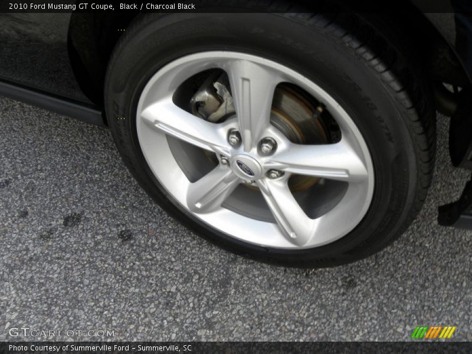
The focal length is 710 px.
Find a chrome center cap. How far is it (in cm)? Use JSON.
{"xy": [246, 167], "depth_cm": 136.5}
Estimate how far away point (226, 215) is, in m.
1.500
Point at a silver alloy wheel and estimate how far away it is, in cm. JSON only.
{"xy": [248, 156], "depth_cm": 134.1}
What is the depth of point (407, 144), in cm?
119.2
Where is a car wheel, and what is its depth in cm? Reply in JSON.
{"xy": [275, 131], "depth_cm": 130.9}
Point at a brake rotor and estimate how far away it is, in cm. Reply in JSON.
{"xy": [282, 117], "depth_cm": 134.4}
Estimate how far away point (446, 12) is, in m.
1.076
